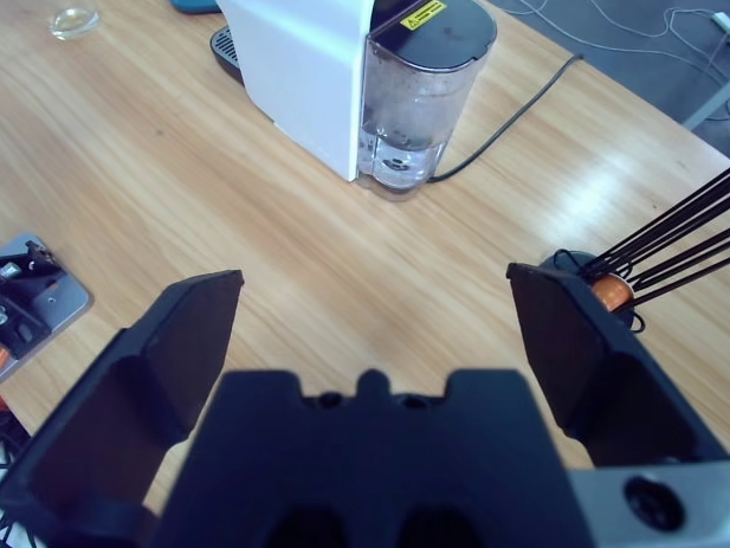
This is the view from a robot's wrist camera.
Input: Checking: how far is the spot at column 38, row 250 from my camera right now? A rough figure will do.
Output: 33 cm.
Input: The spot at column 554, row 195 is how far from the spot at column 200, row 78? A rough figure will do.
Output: 47 cm.
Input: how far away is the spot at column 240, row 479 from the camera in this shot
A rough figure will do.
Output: 4 cm.
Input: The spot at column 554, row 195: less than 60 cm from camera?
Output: Yes.
